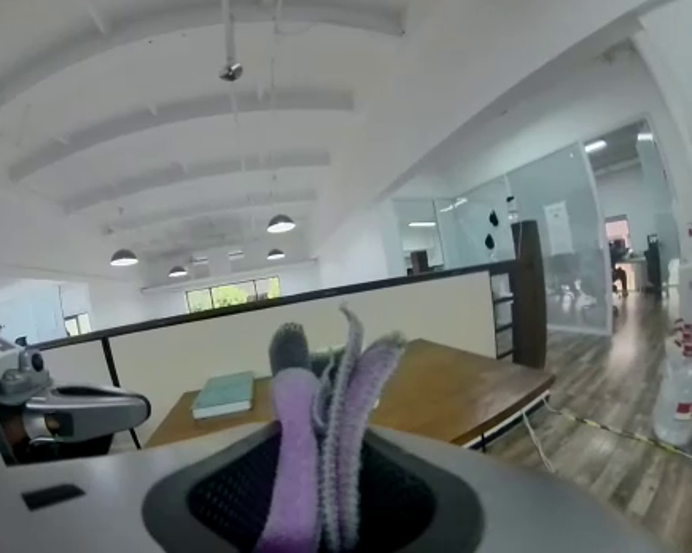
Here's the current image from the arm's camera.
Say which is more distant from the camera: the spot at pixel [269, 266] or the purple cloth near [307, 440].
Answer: When the spot at pixel [269, 266] and the purple cloth near [307, 440] are compared by camera distance, the farther is the spot at pixel [269, 266].
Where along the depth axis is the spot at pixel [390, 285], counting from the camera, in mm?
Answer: Relative to the camera, the spot at pixel [390, 285] sits at a depth of 1031 mm.
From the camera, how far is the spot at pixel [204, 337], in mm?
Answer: From the lens, the spot at pixel [204, 337] is about 768 mm away.
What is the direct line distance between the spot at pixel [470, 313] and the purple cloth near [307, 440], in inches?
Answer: The Euclidean distance from the spot at pixel [470, 313] to the purple cloth near [307, 440] measures 50.3 in.
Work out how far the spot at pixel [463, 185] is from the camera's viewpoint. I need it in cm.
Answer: The estimated depth of the spot at pixel [463, 185] from the camera is 416.9 cm.
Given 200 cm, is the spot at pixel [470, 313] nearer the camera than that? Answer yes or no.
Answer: yes
